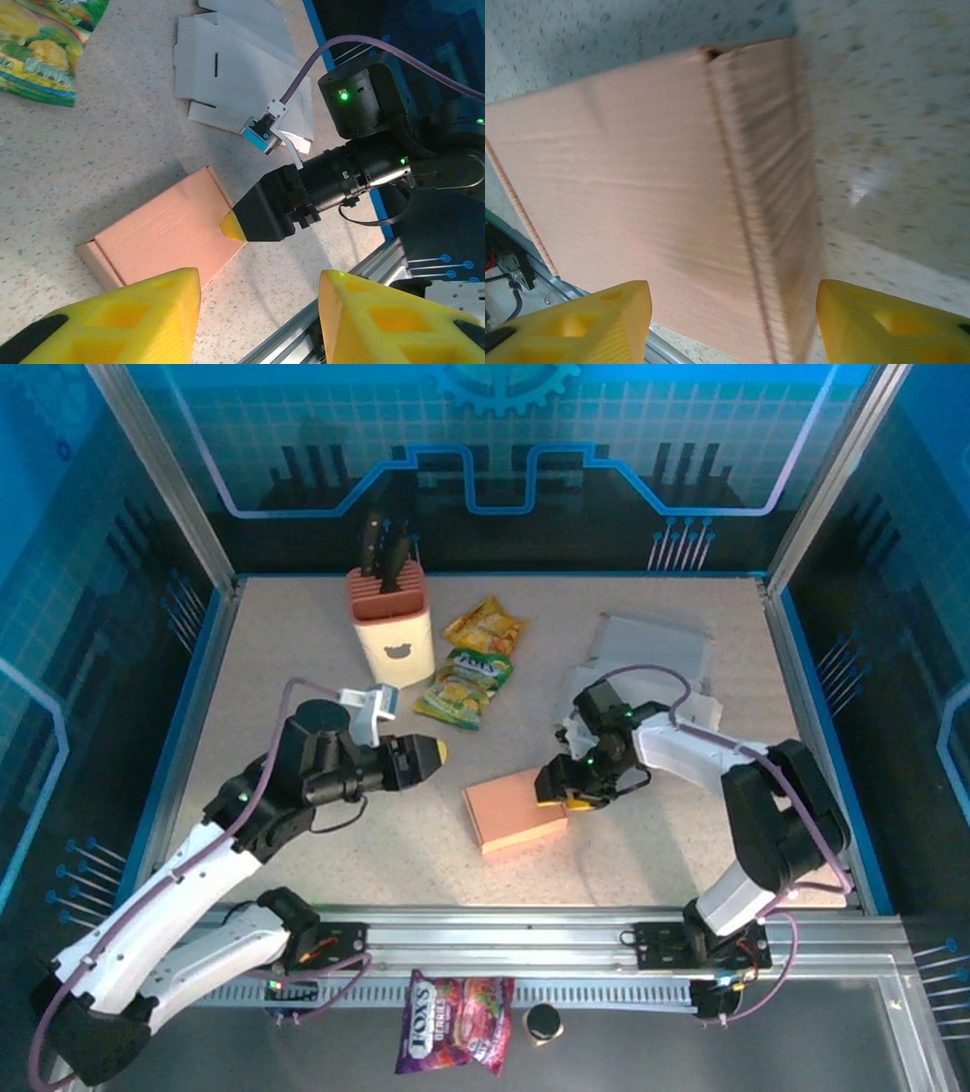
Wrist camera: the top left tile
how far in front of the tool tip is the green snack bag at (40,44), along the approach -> 217 millimeters
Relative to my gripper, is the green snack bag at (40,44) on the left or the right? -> Left
